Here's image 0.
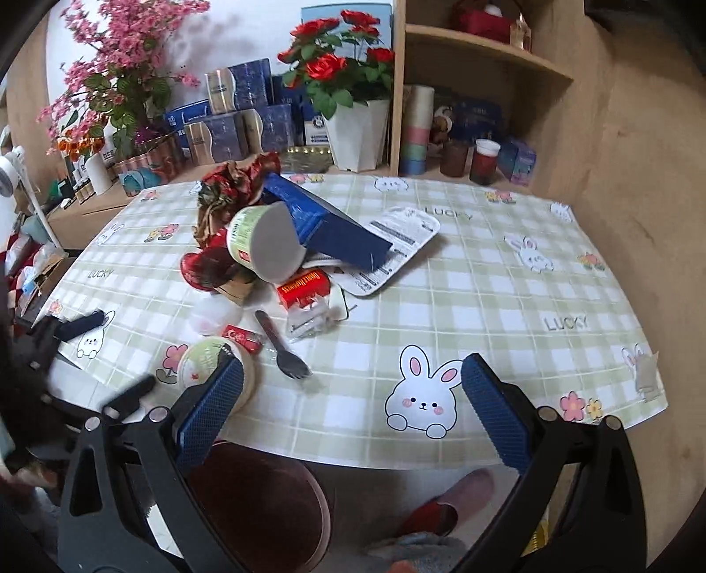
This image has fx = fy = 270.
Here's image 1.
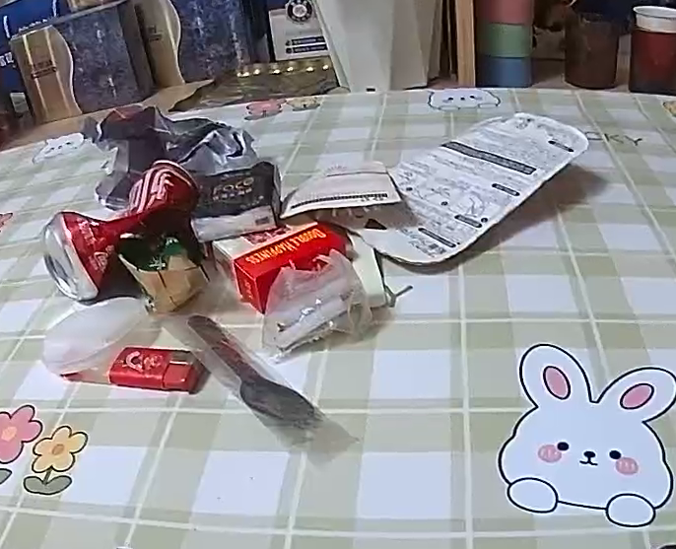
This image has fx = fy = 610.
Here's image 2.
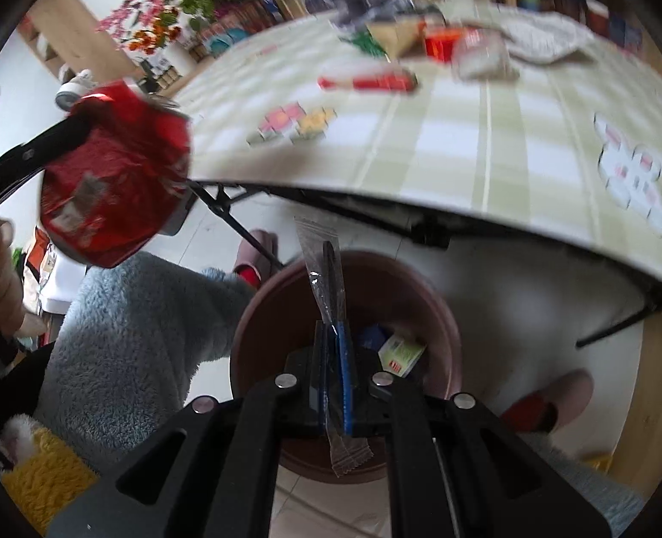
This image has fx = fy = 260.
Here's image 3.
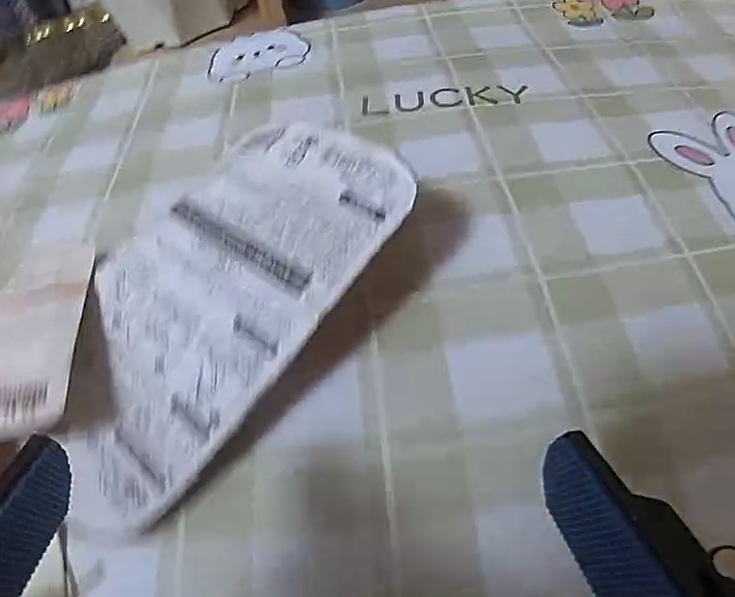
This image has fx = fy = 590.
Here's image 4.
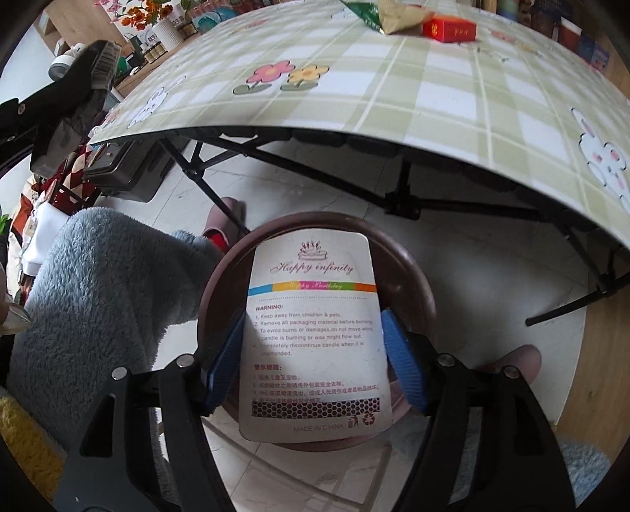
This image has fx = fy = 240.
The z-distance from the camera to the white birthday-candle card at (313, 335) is 0.101 m.
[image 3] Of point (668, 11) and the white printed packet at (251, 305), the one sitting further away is point (668, 11).
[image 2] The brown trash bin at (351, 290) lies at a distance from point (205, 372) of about 0.636 m.
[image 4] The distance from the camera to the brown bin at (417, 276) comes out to 0.223 m.
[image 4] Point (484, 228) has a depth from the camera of 0.533 m.
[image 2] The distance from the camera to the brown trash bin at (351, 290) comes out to 0.362 m.
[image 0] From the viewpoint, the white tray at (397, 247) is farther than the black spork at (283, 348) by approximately 0.081 m.
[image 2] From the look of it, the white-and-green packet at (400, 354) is 0.372 m from the camera.
